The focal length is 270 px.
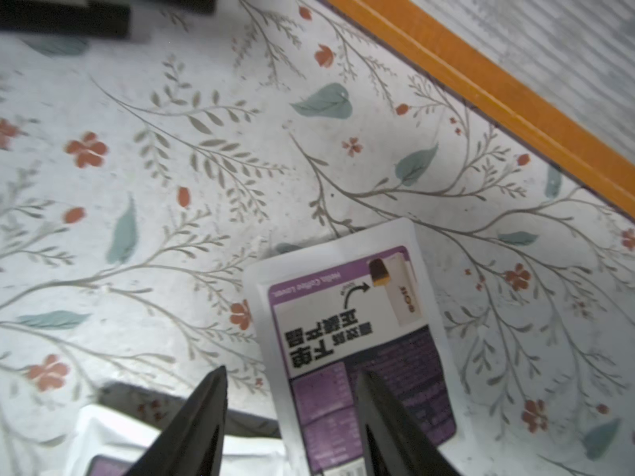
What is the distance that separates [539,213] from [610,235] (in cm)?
5.7

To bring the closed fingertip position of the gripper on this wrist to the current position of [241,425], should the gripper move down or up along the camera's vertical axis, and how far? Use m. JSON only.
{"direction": "down", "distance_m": 0.036}

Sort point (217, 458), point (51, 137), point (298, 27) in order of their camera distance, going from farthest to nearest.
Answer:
point (298, 27) > point (51, 137) > point (217, 458)

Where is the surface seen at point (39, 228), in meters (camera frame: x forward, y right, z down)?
(0.110, -0.125, -0.004)

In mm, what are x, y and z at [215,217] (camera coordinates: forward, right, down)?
(130, -51, -10)

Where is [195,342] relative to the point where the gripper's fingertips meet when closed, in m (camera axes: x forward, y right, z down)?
(0.029, -0.052, -0.002)

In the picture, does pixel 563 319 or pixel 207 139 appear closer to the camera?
pixel 207 139

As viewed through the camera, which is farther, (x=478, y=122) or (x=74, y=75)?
(x=478, y=122)

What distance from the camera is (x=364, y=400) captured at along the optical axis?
0.097 m

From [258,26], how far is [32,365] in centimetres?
18.7

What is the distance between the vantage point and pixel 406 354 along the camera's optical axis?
0.152 meters

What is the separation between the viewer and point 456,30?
0.169 metres

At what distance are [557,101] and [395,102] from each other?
4.47 inches

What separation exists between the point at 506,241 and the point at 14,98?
0.267m

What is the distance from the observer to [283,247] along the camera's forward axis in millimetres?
137

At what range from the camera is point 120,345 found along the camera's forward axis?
0.117 meters

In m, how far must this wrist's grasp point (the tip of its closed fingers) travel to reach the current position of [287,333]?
0.041

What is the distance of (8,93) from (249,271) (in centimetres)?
13.3

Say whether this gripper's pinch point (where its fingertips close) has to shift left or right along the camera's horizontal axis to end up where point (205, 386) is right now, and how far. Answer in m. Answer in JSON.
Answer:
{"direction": "left", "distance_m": 0.024}

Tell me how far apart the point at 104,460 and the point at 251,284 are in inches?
3.70

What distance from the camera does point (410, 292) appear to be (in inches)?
6.07

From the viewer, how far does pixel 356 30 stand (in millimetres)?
153

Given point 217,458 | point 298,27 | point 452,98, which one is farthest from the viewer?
point 452,98

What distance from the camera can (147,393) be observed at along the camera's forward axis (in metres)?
0.119

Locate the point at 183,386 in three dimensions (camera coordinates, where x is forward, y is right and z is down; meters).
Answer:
(0.123, -0.064, 0.066)

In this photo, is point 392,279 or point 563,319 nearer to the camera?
point 392,279

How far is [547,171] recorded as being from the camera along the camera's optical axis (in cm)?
18.2
